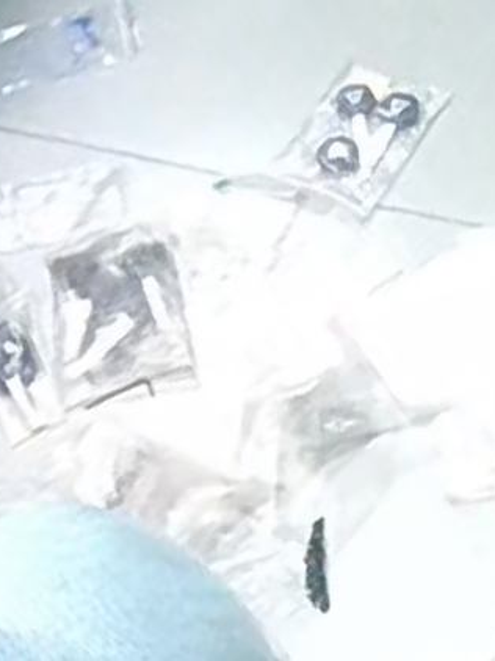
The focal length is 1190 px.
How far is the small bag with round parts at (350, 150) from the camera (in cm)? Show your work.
Endpoints: (434, 86), (349, 209)
Real size: about 11.6 cm
Size in the image = sqrt((434 - 349)^2 + (209 - 86)^2) = 150 px
Depth = focal length * real size / size in the image = 1190 * 11.6 / 150 = 92.0 cm
